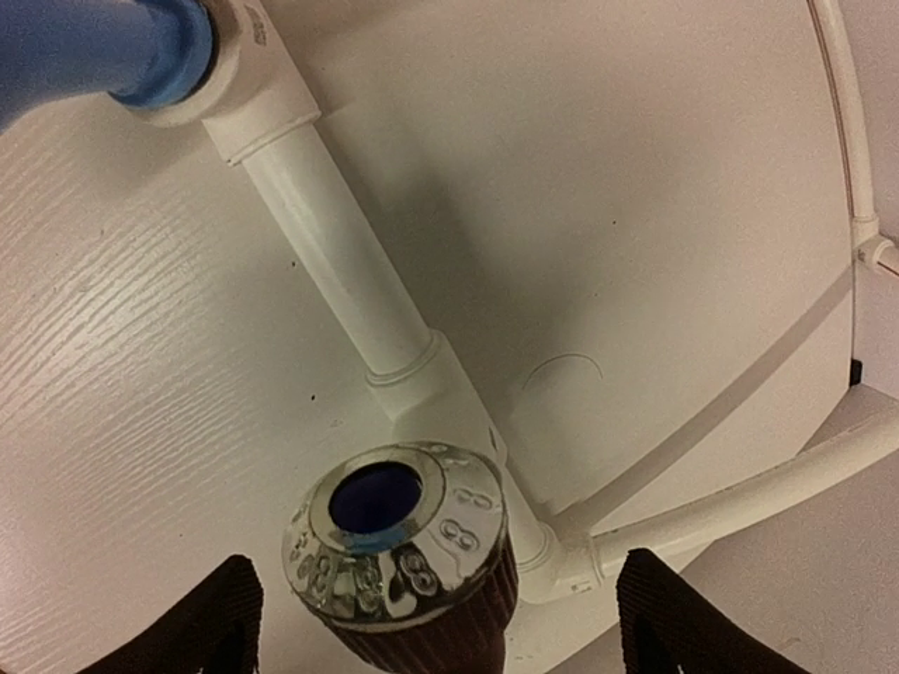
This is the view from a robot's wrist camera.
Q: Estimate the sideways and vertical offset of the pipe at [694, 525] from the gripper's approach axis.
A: 127 millimetres right / 91 millimetres down
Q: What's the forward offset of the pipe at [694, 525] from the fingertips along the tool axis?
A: Roughly 83 millimetres
